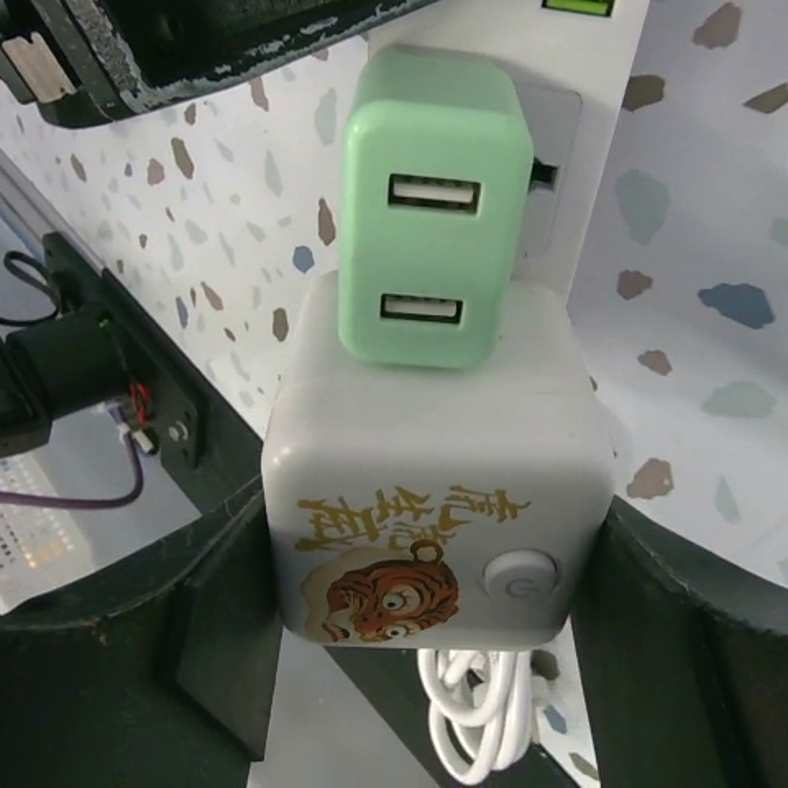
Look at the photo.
<question>Could you check which is nearer to the camera, the power strip at (567, 56) or the smaller teal adapter?</question>
<answer>smaller teal adapter</answer>
